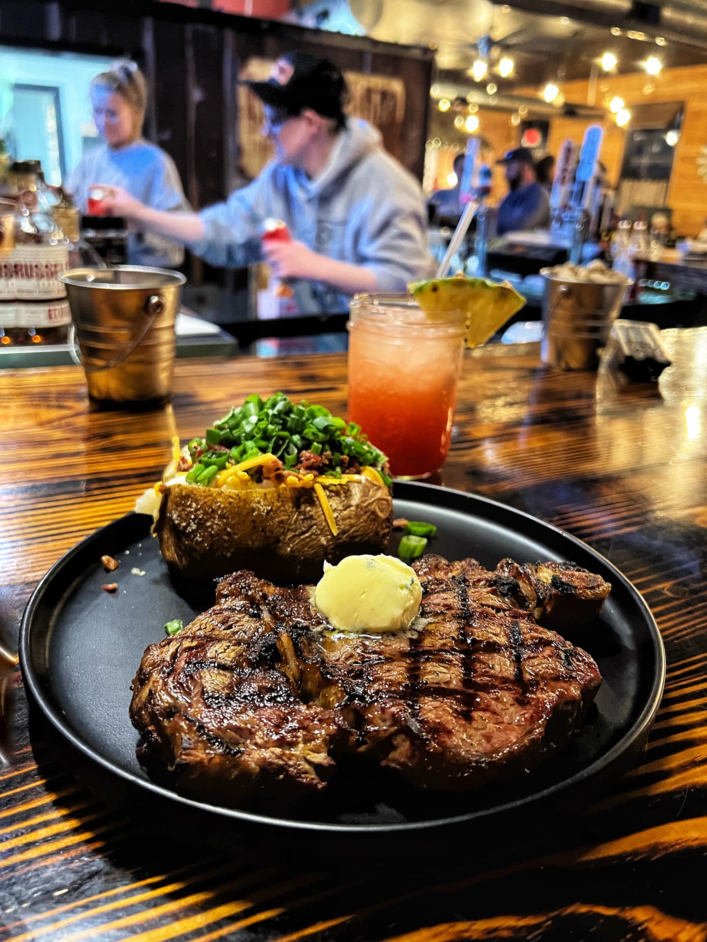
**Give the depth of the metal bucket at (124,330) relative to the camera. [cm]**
65.8 cm

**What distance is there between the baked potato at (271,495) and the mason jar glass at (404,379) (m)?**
0.175 m

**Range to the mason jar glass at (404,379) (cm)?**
59.6 cm

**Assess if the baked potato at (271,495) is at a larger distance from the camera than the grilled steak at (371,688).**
Yes

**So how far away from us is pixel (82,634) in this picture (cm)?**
39.4 cm

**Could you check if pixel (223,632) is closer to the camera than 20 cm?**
No

